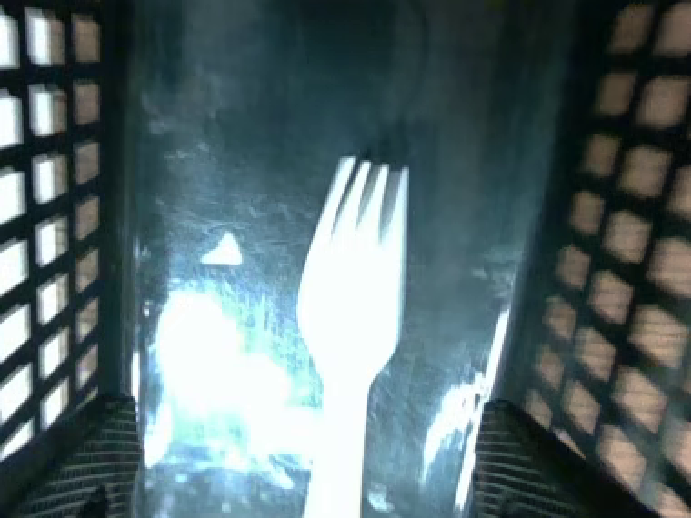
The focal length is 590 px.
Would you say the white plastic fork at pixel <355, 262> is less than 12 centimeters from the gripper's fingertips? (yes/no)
yes

